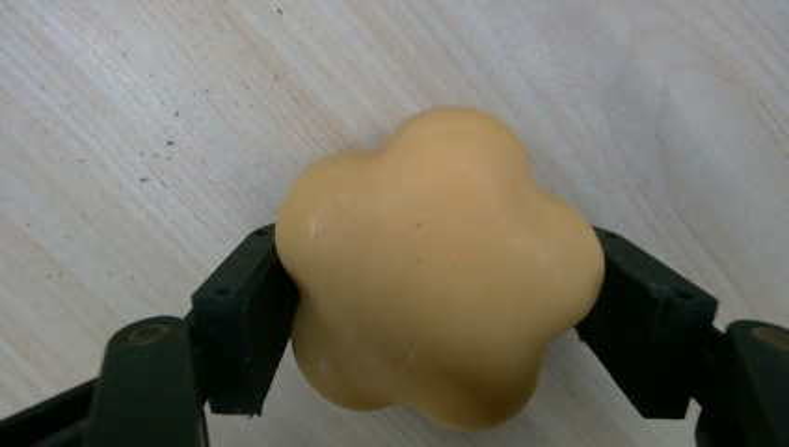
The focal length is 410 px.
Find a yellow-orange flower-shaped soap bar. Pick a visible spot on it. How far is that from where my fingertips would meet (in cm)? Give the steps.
Where the fingertips would meet: pixel (425, 246), depth ≈ 11.2 cm
Yellow-orange flower-shaped soap bar: pixel (441, 259), depth ≈ 6.7 cm
Ahead = object depth - fingertip depth = 6.7 - 11.2 = -4.5 cm
Right of the fingertips ≈ -0.1 cm
Down from the fingertips ≈ 0.0 cm
Distance = √(ahead² + right² + down²) = √((-4.5)² + (-0.1)² + 0.0²) = 4.5 cm
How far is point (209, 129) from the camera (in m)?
0.103
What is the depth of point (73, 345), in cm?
11.3
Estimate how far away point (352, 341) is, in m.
0.075
